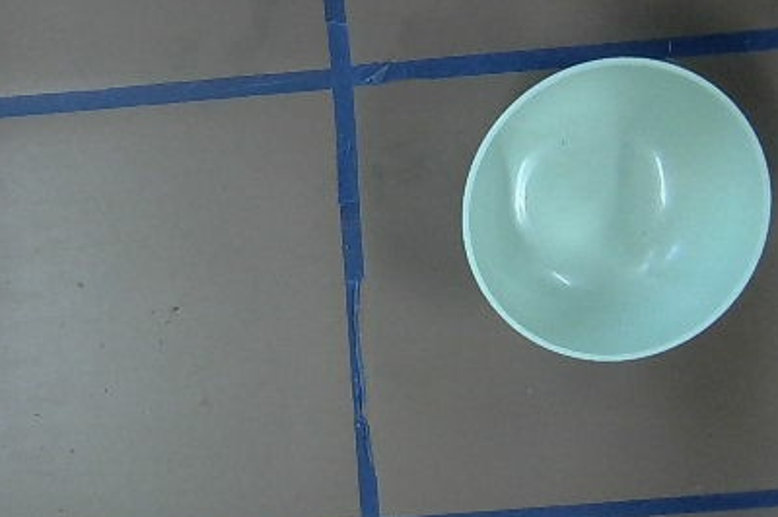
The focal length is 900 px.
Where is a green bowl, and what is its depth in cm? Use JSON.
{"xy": [617, 189], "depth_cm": 44.6}
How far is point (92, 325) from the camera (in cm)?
46.8
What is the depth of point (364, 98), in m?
0.45
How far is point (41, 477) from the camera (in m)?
0.48
